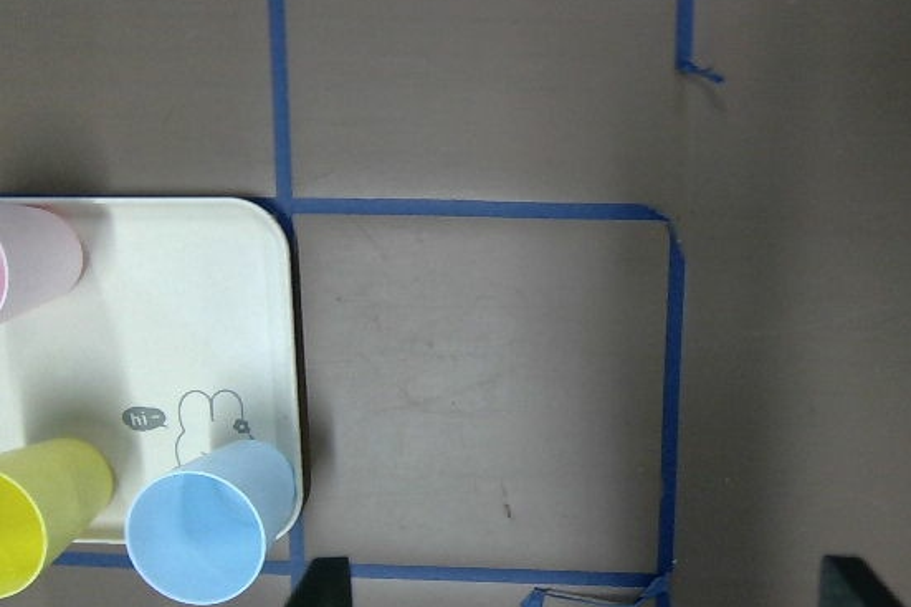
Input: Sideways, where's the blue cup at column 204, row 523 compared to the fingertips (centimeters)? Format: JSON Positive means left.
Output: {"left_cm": 21.7}
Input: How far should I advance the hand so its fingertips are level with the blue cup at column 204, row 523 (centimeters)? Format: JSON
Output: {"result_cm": 29.8}
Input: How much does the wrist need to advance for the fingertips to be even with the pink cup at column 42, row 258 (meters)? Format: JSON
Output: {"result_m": 0.273}
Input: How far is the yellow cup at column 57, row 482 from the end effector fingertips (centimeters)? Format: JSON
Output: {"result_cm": 40.2}
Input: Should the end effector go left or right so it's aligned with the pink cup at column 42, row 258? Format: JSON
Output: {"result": "left"}
